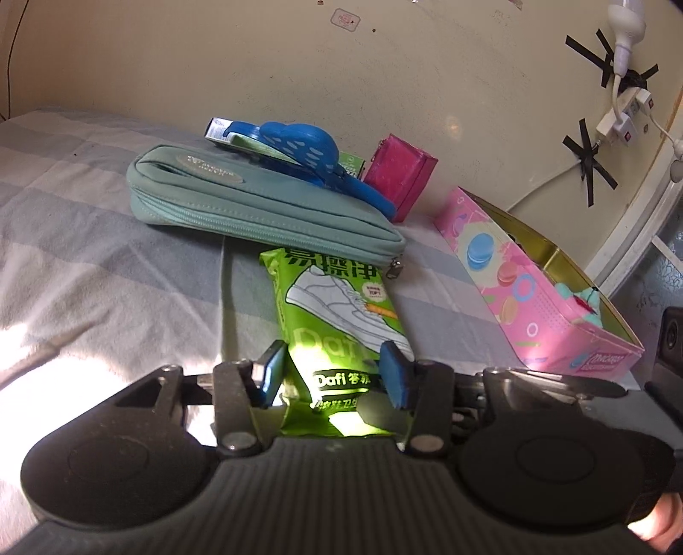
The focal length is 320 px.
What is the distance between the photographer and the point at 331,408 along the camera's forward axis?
124 mm

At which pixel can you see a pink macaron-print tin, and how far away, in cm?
[512,278], 29.0 cm

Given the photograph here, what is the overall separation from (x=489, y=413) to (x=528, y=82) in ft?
1.64

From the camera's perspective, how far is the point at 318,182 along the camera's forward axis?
27.6 cm

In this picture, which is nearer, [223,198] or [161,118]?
[223,198]

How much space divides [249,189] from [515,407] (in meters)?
0.20

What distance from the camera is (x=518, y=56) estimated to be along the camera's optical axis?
0.32 metres

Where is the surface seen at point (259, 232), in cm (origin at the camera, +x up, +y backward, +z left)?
(2.6, -19.2, 4.5)

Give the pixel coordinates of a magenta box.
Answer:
(403, 175)

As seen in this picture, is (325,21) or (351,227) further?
(325,21)

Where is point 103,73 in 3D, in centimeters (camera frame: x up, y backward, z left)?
(27.9, -28.5, 31.7)

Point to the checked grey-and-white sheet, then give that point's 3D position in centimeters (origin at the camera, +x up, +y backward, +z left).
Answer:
(106,256), at (1.1, -15.8, 13.7)

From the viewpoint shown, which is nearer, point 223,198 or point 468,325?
point 223,198

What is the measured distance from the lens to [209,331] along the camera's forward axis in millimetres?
156

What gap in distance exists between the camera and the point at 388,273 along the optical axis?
268mm

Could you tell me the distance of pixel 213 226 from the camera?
0.18 m

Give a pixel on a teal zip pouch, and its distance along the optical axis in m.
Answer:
(256, 197), 0.203 m

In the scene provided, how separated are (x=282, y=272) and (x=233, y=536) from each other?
0.501 feet

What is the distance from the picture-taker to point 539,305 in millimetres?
247

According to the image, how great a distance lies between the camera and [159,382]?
82 mm

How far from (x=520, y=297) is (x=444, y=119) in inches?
10.65

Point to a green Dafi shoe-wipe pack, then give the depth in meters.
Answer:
(337, 299), 0.171 meters
